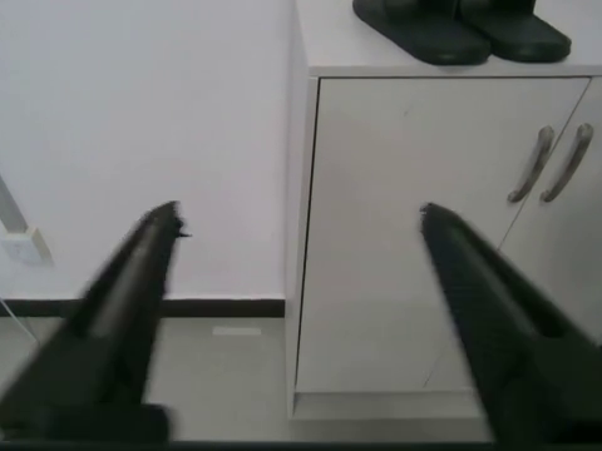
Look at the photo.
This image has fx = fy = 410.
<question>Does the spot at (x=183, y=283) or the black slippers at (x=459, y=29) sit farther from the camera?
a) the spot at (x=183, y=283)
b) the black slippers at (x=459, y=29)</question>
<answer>a)</answer>
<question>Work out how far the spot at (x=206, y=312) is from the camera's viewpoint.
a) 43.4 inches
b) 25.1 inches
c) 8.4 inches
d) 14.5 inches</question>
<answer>a)</answer>
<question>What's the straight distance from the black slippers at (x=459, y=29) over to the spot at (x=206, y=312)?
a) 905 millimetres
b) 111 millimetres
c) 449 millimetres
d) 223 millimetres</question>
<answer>a)</answer>
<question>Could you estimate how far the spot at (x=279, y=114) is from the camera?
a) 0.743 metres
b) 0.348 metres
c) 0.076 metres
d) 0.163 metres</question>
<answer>a)</answer>
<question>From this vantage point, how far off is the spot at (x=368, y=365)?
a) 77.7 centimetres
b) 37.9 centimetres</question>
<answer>a)</answer>
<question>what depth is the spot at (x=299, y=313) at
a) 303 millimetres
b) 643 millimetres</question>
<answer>b)</answer>
